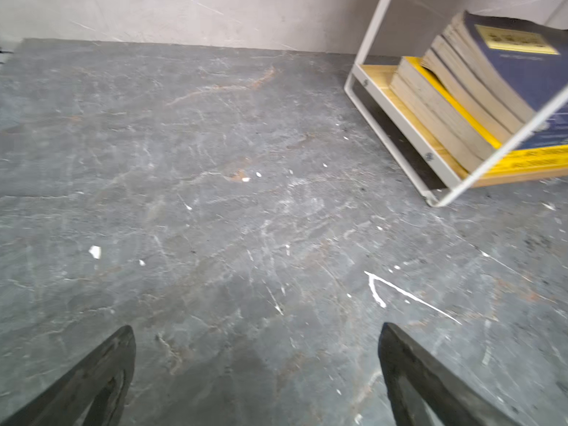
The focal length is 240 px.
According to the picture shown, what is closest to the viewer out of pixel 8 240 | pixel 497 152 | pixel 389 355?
pixel 389 355

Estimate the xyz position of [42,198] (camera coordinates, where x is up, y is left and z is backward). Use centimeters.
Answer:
(1.1, 19.1, -17.3)

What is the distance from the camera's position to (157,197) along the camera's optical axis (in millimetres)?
196

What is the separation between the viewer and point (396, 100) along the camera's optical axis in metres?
0.289

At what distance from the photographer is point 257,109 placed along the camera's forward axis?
29.4 centimetres

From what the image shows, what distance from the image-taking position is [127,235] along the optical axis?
172mm

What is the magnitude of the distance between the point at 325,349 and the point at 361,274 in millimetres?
61

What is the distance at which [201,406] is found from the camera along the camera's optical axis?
131 millimetres

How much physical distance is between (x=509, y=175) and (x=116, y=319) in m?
0.338

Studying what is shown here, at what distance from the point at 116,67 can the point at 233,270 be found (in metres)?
0.300

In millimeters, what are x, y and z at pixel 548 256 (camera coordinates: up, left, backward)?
(-36, -235, -248)

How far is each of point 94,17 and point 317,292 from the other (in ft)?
1.475

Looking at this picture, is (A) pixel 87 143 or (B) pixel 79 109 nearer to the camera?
(A) pixel 87 143

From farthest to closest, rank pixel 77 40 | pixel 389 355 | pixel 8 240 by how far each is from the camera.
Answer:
pixel 77 40 → pixel 8 240 → pixel 389 355

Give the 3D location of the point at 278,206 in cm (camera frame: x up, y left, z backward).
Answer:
(0.6, 0.6, -21.7)

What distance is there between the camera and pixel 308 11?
1.280ft

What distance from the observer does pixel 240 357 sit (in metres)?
0.147

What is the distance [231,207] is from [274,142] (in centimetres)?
9.6

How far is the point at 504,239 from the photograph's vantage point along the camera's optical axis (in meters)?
0.250

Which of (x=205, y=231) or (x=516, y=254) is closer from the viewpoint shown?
(x=205, y=231)

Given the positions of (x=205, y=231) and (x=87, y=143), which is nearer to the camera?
(x=205, y=231)

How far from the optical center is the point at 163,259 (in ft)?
0.553

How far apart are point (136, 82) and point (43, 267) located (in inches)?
9.04
